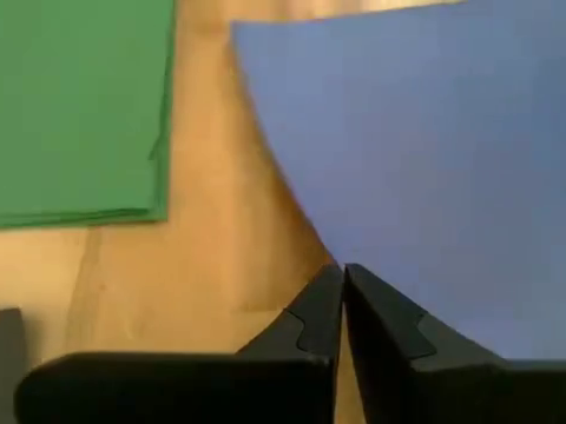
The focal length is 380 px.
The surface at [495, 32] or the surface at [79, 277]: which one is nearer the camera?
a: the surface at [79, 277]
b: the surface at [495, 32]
a
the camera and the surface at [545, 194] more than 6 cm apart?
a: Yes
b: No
a
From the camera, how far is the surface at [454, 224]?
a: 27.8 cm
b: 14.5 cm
b
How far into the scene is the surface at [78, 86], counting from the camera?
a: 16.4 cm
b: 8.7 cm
a
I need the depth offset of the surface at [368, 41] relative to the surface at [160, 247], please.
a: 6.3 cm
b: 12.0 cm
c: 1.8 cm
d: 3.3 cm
d
